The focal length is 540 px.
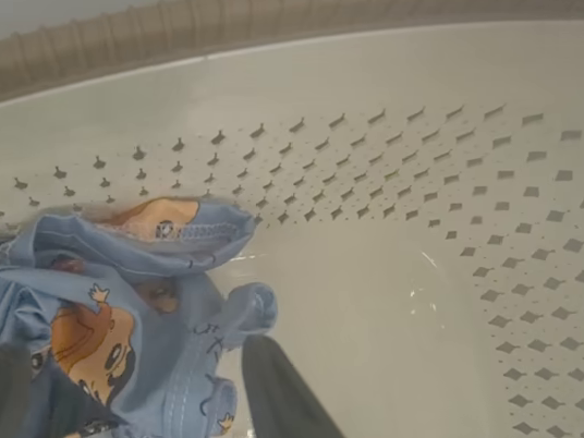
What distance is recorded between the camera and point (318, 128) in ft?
0.567

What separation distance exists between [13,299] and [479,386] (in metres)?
0.206

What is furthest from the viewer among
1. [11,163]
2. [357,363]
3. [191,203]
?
[357,363]

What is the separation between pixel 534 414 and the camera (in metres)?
0.240

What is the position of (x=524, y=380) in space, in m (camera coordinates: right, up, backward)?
(0.093, -0.067, -0.242)

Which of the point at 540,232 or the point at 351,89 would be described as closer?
the point at 351,89

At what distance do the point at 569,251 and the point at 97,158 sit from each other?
16.1 centimetres

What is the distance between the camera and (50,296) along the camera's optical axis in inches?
6.38

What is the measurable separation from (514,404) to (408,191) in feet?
0.335

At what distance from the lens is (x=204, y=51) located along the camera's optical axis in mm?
122

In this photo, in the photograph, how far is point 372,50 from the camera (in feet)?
0.449

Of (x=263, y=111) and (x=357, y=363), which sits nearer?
(x=263, y=111)

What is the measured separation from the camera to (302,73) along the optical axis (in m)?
0.141

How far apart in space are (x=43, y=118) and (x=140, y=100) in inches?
0.96

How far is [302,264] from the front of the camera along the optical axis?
0.260 m

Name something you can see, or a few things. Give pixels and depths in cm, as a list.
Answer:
- clothes (99,259): 17.7 cm

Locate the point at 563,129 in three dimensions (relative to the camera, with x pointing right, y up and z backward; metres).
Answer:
(0.075, 0.025, -0.176)

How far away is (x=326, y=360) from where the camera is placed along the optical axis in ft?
0.848
